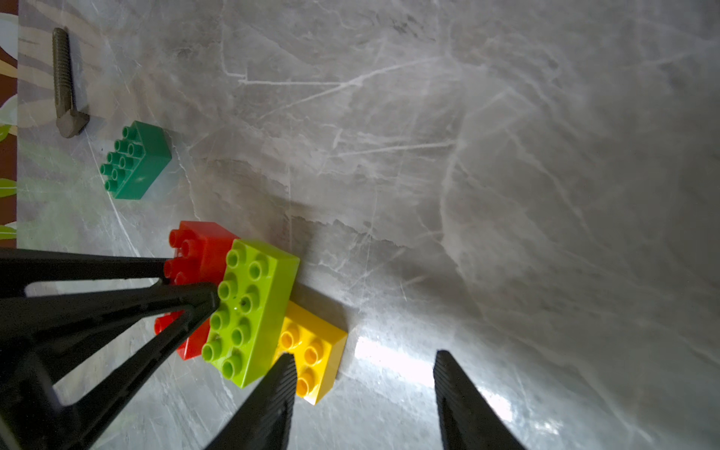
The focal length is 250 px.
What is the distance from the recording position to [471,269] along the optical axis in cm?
11.8

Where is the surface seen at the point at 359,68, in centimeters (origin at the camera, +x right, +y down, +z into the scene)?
(0.1, -8.0, 13.9)

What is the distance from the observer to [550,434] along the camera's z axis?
10.7 centimetres

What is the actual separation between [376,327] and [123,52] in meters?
0.335

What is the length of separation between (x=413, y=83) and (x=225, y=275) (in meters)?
0.133

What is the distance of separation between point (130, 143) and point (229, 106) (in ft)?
0.328

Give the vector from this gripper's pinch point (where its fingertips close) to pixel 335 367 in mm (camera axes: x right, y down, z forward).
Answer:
(-14, 26, 49)

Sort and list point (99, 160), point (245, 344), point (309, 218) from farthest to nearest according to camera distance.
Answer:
point (99, 160)
point (309, 218)
point (245, 344)

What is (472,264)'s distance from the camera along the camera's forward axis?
118 millimetres

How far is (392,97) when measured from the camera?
0.132 m

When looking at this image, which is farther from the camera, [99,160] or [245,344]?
[99,160]

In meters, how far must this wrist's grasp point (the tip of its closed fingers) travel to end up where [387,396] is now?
0.059

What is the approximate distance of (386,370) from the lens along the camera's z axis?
5.42 inches

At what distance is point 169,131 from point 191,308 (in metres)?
0.168

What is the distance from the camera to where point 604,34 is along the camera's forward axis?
0.095 m

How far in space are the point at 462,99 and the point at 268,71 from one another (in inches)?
4.95

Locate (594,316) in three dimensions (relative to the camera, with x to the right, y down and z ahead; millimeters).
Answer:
(93, 34, 99)

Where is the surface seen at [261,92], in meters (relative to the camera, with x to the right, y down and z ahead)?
(-0.065, -0.083, 0.170)

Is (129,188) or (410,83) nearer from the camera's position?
(410,83)

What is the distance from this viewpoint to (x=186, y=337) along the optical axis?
125 mm

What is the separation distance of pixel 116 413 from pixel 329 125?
0.514 feet

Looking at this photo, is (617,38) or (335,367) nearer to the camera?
(617,38)

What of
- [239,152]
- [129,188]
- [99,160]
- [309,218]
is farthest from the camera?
[99,160]

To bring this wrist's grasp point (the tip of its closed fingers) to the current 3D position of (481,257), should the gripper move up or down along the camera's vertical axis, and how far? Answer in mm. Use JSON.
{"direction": "up", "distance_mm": 36}

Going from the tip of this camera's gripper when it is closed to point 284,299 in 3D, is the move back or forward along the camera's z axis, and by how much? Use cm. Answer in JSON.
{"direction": "forward", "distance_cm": 4.0}

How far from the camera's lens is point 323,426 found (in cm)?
15.7

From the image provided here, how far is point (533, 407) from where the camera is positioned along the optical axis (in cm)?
10.9
